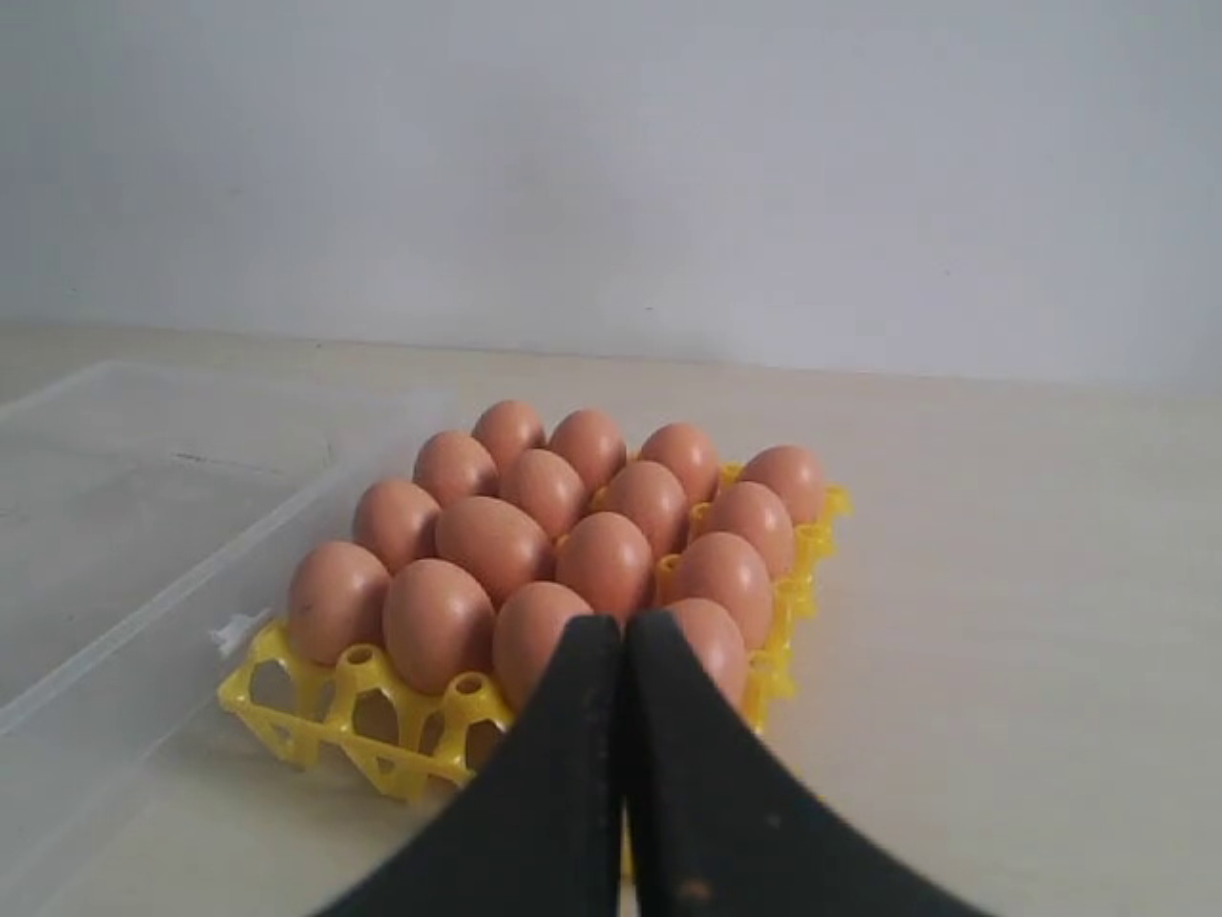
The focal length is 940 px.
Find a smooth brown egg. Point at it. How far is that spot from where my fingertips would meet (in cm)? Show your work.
Where the fingertips would meet: pixel (620, 685), depth ≈ 12.0 cm
Smooth brown egg: pixel (440, 616), depth ≈ 35.1 cm
Forward = object depth − fingertip depth = 35.1 − 12.0 = 23.1 cm
Right of the fingertips ≈ -6.4 cm
Down from the fingertips ≈ 3.9 cm
Total distance = √(forward² + right² + down²) = √(23.1² + (-6.4)² + 3.9²) = 24.3 cm
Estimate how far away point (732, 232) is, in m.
0.676
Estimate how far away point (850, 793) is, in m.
0.353
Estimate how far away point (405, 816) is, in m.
0.348
